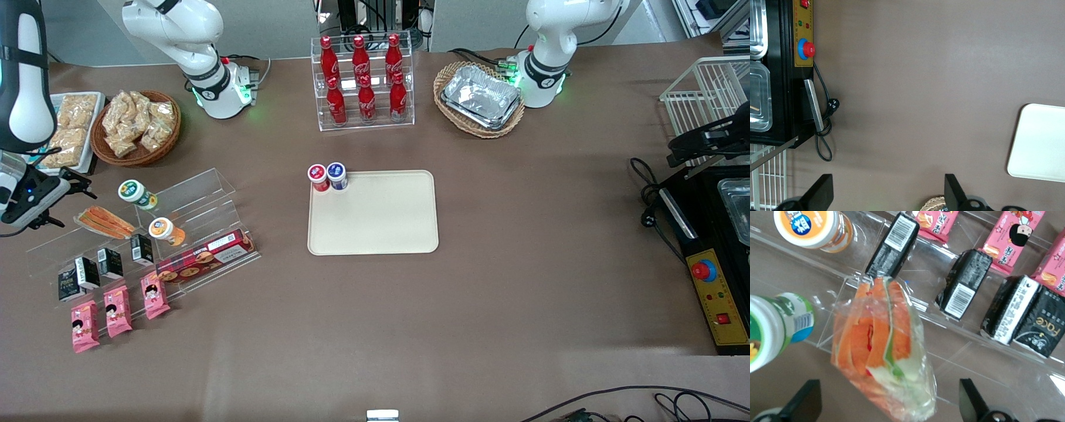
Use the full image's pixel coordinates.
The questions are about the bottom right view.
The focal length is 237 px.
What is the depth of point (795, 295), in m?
0.232
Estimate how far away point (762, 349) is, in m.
0.159
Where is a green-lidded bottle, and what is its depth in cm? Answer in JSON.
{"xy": [751, 334], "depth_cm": 15.8}
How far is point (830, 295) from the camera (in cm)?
38.6
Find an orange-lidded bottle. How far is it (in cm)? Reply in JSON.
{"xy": [809, 218], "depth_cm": 21.2}
